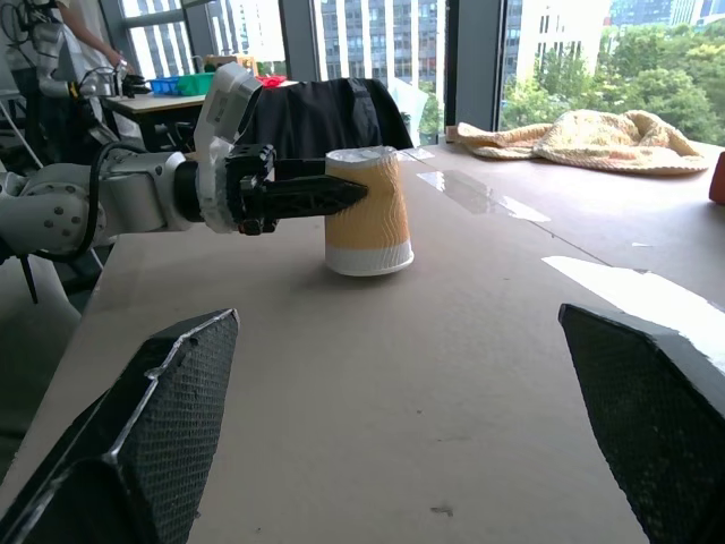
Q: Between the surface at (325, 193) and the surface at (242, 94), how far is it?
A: 0.094 metres
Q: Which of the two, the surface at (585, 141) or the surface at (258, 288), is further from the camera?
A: The surface at (585, 141)
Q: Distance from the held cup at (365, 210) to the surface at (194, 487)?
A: 0.290 metres
